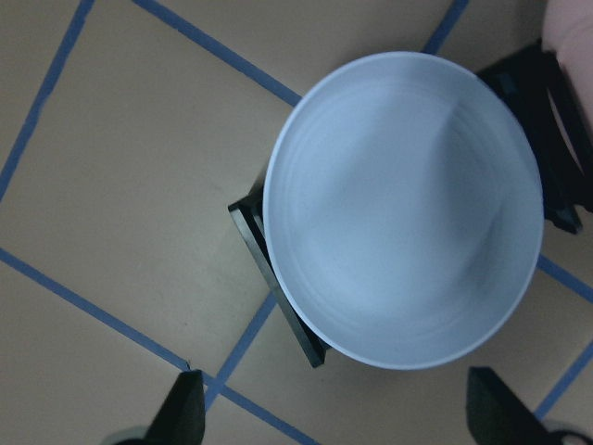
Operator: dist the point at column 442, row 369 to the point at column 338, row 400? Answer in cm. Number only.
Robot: 9.1
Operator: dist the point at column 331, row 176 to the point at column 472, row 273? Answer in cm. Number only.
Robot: 12.3
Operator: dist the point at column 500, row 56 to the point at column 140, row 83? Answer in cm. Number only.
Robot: 26.8
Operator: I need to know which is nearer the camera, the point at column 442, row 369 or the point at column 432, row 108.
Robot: point at column 432, row 108
